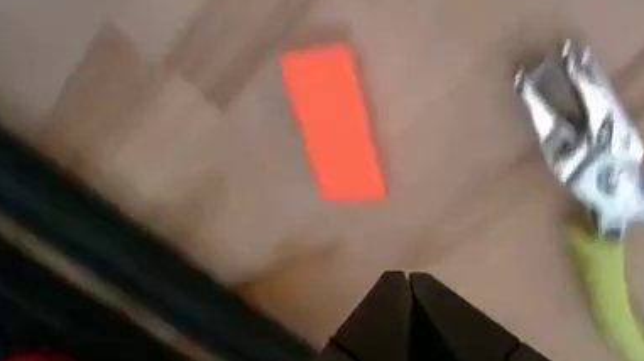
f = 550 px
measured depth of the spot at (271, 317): 9.2 inches
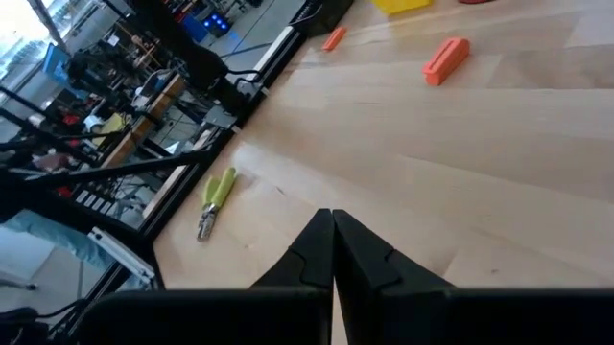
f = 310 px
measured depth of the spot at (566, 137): 9.2 inches
